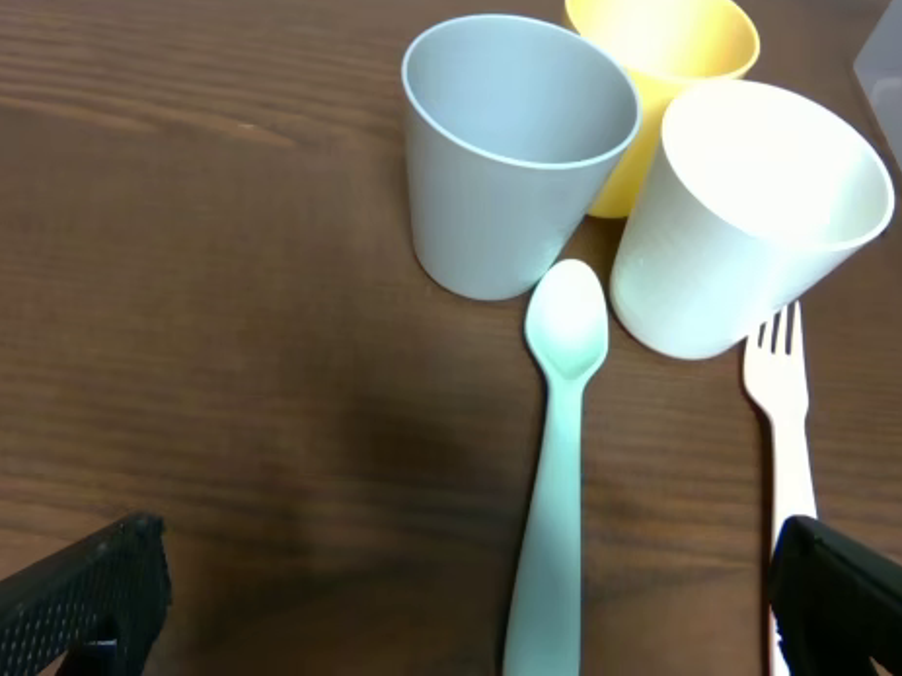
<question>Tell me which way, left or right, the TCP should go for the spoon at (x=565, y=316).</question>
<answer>Right.</answer>
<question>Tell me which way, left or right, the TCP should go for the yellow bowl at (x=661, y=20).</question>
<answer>Right.</answer>
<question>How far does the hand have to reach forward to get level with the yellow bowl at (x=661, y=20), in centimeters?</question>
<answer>22.3 cm.</answer>
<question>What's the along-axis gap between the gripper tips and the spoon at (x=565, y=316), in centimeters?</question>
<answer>15.2 cm.</answer>
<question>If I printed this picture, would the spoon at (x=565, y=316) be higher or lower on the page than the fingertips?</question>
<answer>Higher.</answer>
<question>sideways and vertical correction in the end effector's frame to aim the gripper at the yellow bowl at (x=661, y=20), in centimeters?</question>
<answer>8.5 cm to the right, then 7.1 cm up.</answer>
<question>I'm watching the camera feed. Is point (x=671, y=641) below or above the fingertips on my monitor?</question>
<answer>Below.</answer>
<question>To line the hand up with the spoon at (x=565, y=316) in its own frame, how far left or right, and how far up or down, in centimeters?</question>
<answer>4.2 cm to the right, then 3.3 cm down.</answer>
